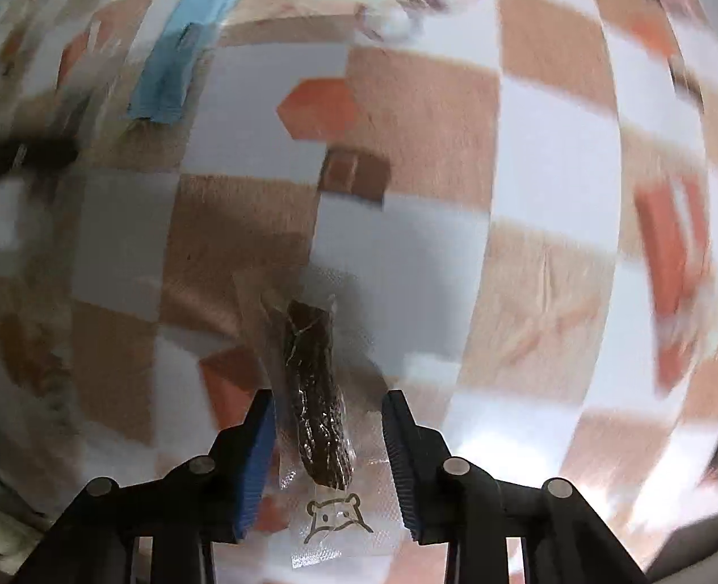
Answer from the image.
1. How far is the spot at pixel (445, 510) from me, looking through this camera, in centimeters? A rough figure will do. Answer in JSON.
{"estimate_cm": 7}
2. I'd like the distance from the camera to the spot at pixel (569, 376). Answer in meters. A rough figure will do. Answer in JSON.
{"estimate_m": 0.13}
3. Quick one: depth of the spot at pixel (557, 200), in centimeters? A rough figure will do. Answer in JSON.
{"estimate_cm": 13}
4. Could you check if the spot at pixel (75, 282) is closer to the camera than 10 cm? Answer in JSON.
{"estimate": false}
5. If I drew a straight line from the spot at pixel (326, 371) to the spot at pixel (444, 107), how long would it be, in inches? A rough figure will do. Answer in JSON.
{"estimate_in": 5}
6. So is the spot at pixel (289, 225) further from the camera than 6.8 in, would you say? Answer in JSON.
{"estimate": false}
